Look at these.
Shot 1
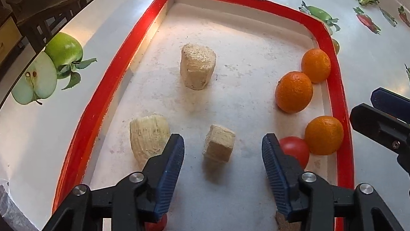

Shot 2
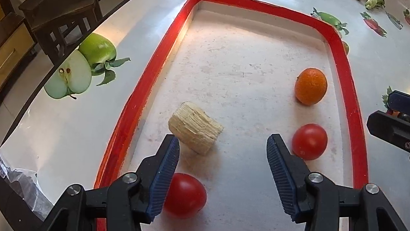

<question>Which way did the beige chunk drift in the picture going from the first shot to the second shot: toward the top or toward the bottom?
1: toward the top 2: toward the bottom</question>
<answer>2</answer>
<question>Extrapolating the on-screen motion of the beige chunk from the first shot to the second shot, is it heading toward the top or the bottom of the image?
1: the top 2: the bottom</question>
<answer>2</answer>
